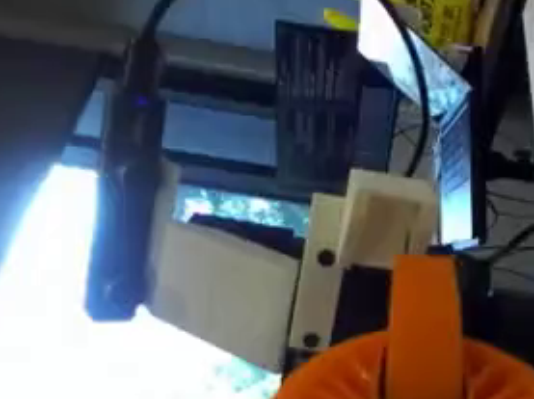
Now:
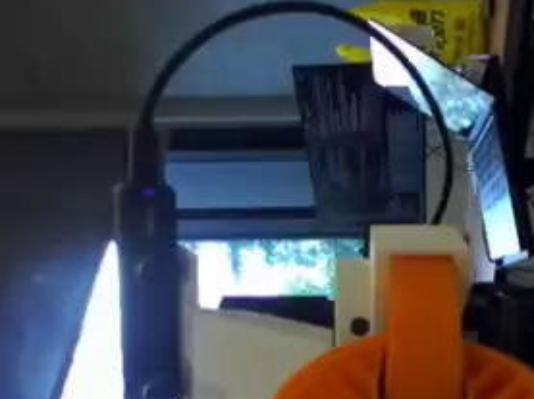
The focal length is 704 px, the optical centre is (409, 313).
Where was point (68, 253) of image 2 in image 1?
[4, 167]
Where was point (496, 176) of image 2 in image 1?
[460, 163]
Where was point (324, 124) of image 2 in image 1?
[299, 84]
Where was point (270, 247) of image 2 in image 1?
[218, 202]
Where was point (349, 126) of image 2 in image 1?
[323, 91]
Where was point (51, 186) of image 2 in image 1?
[0, 94]
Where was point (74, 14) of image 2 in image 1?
out of view
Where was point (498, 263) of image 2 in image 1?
[446, 248]
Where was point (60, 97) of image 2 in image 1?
[25, 5]
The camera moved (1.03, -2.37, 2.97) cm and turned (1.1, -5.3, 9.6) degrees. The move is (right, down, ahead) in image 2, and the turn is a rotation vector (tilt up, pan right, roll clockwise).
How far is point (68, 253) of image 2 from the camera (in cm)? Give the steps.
In image 1: (4, 167)
Lens distortion: small
With the camera's turn undone = (4, 167) rotated by (-1.1, 5.3, -9.6) degrees = (71, 248)
Parallax in y = 248 - 253 = -5 px, too small to triangulate
Depth by eye ≈ 256.9 cm
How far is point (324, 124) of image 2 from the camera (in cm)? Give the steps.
In image 1: (299, 84)
Lens distortion: small
With the camera's turn undone = (299, 84) rotated by (-1.1, 5.3, -9.6) degrees = (330, 117)
Parallax in y = 117 - 124 = -7 px, too small to triangulate
Depth by eye ≈ 171.3 cm
